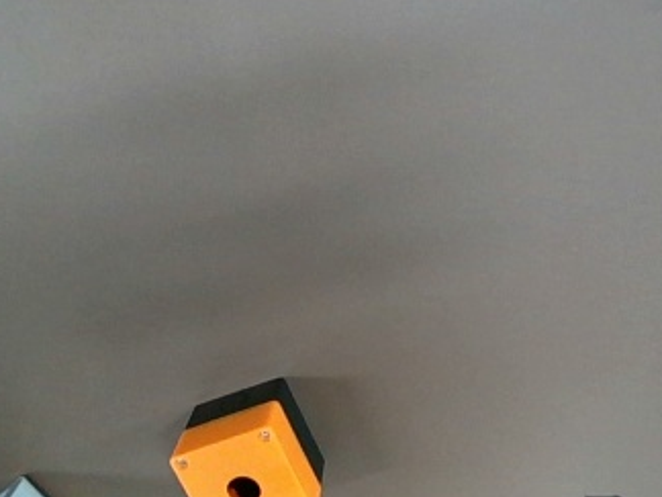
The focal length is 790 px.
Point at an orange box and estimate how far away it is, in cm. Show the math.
Position in the image: (246, 459)
Edge pixels: (183, 488), (315, 444)
Size in the image = √((315 − 183)² + (488 − 444)²) = 139 px
Actual size ≈ 9.1 cm
Depth = focal length × actual size ÷ size in the image = 790 × 9.1 ÷ 139 = 51.7 cm
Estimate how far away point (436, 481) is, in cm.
57.9
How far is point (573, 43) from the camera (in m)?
0.477
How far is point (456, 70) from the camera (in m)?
0.483
